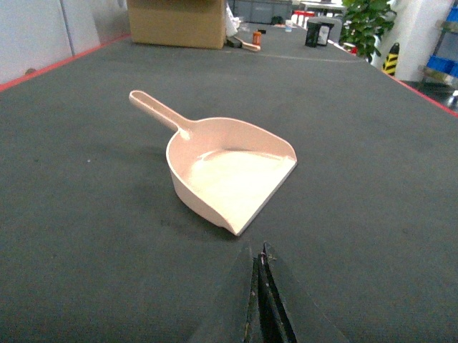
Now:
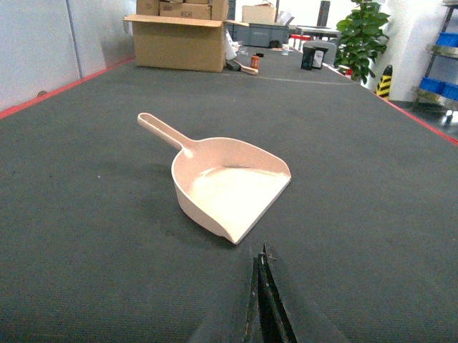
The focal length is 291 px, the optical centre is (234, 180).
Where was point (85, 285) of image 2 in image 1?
[70, 282]
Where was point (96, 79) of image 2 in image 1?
[89, 57]
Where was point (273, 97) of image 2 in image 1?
[276, 75]
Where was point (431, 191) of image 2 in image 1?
[448, 175]
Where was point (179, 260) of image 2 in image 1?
[175, 253]
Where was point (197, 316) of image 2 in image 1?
[194, 317]
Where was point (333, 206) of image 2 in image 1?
[343, 193]
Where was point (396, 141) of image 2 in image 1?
[407, 121]
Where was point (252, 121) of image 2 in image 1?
[254, 101]
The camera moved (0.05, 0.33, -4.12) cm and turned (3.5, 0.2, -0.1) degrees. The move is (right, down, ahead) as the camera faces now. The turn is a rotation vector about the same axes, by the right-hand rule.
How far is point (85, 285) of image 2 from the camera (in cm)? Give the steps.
Same point in image 1: (70, 282)
Lens distortion: small
Corrected for the turn = (70, 282) rotated by (-3.5, -0.2, 0.1) degrees = (65, 302)
Disparity in x = 65 - 85 = -20 px
Pixels from centre = 65 - 234 = -169 px
Depth = (focal length · move right - pixels from centre · move ahead) / disparity = (291 · 0.05 - (-169) · (-4.12)) / (-20) = (14.55 - 696.28) / (-20) = -681.73 / (-20) = 34.1 cm
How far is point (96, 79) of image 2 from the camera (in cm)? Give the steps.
Same point in image 1: (89, 57)
Lens distortion: small
Corrected for the turn = (89, 57) rotated by (-3.5, -0.2, 0.1) degrees = (91, 77)
Disparity in x = 91 - 96 = -5 px, too small to triangulate
Estimated depth ≈ 120.8 cm
